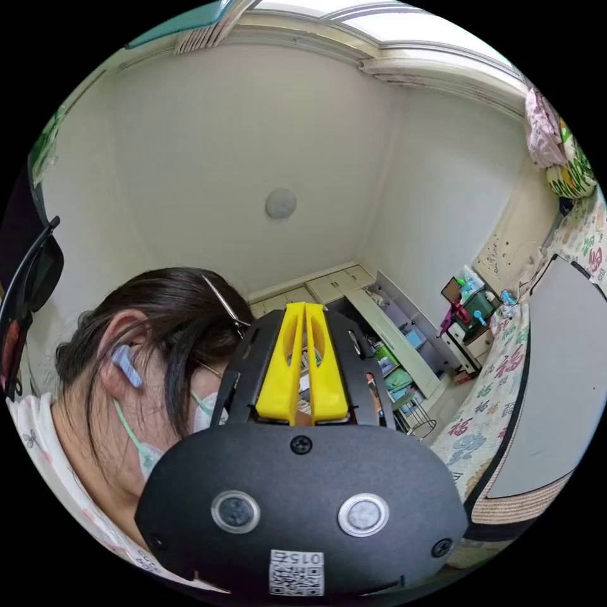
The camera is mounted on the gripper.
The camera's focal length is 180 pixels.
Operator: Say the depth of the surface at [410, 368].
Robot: 4.28 meters.
